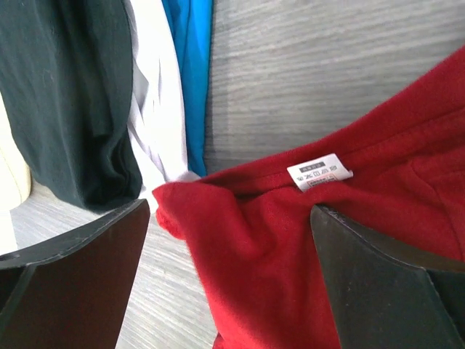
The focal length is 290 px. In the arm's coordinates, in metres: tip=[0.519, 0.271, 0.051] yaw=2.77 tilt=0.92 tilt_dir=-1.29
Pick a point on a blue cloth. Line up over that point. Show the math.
Blue cloth: pixel (189, 16)
Where the gripper would land: (233, 206)
Gap right in the picture ≈ -0.035 m
Gap up in the picture ≈ 0.103 m
Picture right, in the arm's axes = (cos(yaw), sin(yaw)) = (cos(2.77), sin(2.77)) = (-0.932, 0.363)
Picture up, in the arm's axes = (-sin(yaw), cos(yaw)) = (-0.363, -0.932)
Move = gap right × picture right + gap up × picture up = -0.035 × (-0.932, 0.363) + 0.103 × (-0.363, -0.932) = (-0.005, -0.109) m
New position = tip + move = (0.519, 0.271) + (-0.005, -0.109) = (0.514, 0.162) m
Length of the move = √((-0.005)² + (-0.109)²) = 0.109 m
Lined up before moving (within 0.02 m)? 0.109 ≥ 0.02, so no
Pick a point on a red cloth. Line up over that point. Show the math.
Red cloth: pixel (241, 218)
Where the gripper would land: (233, 206)
Gap right in the picture ≈ 0.004 m
Gap up in the picture ≈ -0.006 m
Picture right, in the arm's axes = (cos(yaw), sin(yaw)) = (cos(2.77), sin(2.77)) = (-0.932, 0.363)
Picture up, in the arm's axes = (-sin(yaw), cos(yaw)) = (-0.363, -0.932)
Move = gap right × picture right + gap up × picture up = 0.004 × (-0.932, 0.363) + (-0.006) × (-0.363, -0.932) = (-0.002, 0.007) m
New position = tip + move = (0.519, 0.271) + (-0.002, 0.007) = (0.517, 0.278) m
Length of the move = √((-0.002)² + 0.007²) = 0.007 m
Lined up before moving (within 0.02 m)? 0.007 < 0.02, so yes
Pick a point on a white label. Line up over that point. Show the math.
White label: pixel (327, 169)
Where the gripper would land: (233, 206)
Gap right in the picture ≈ 0.044 m
Gap up in the picture ≈ 0.024 m
Picture right, in the arm's axes = (cos(yaw), sin(yaw)) = (cos(2.77), sin(2.77)) = (-0.932, 0.363)
Picture up, in the arm's axes = (-sin(yaw), cos(yaw)) = (-0.363, -0.932)
Move = gap right × picture right + gap up × picture up = 0.044 × (-0.932, 0.363) + 0.024 × (-0.363, -0.932) = (-0.050, -0.006) m
New position = tip + move = (0.519, 0.271) + (-0.050, -0.006) = (0.469, 0.265) m
Length of the move = √((-0.050)² + (-0.006)²) = 0.050 m
Lined up before moving (within 0.02 m)? 0.050 ≥ 0.02, so no
